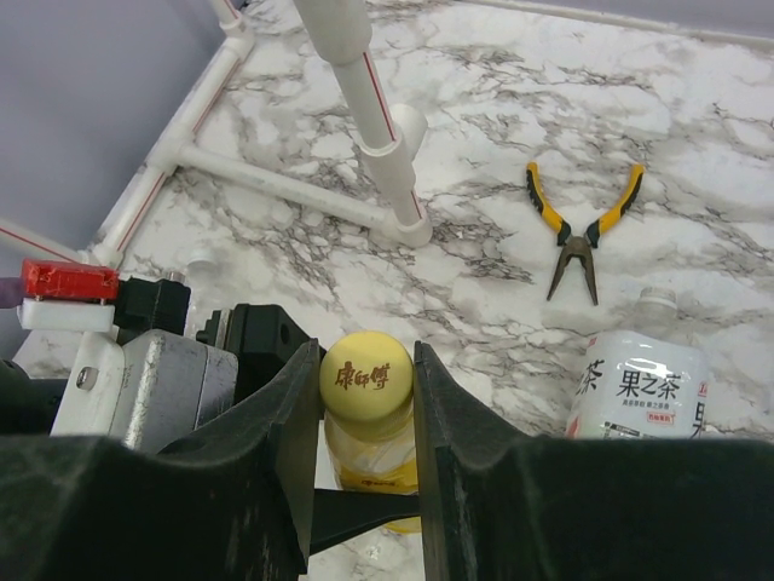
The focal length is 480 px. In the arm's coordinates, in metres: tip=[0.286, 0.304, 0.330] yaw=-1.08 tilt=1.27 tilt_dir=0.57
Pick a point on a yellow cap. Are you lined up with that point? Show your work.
Yellow cap: pixel (365, 379)
Spot straight below the gripper: (372, 356)
Error right in the image ≈ 0.002 m
Error up in the image ≈ -0.010 m
Image right, in the arm's axes = (cos(yaw), sin(yaw)) = (cos(-1.08), sin(-1.08)) = (0.471, -0.882)
Image up, in the arm's axes = (-sin(yaw), cos(yaw)) = (0.882, 0.471)
Move = error right × image right + error up × image up = 0.002 × (0.471, -0.882) + (-0.010) × (0.882, 0.471) = (-0.008, -0.006) m
Goal = tip + move = (0.286, 0.304) + (-0.008, -0.006) = (0.278, 0.298) m
Distance to move = √((-0.008)² + (-0.006)²) = 0.010 m
Lined up (within 0.02 m)? 0.010 < 0.02, so yes
